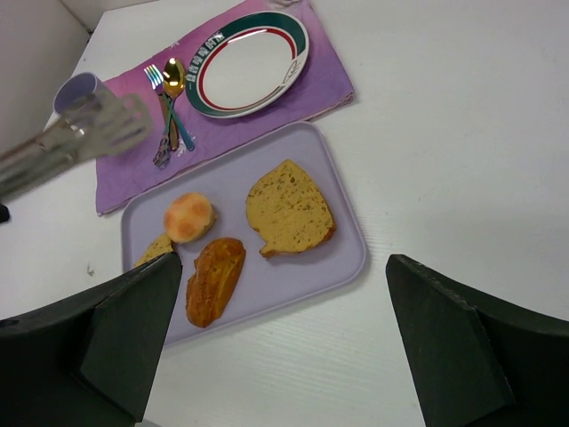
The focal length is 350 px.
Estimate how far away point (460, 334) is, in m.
0.082
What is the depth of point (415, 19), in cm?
45.9
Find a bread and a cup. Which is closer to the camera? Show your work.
Bread: pixel (189, 216), depth ~ 42.2 cm
Cup: pixel (78, 91), depth ~ 51.9 cm
Comparison: 42.2 < 51.9
Closer to the camera: bread
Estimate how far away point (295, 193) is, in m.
0.395
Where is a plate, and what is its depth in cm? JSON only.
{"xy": [253, 64], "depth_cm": 52.3}
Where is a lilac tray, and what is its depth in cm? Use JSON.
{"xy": [342, 262], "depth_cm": 36.8}
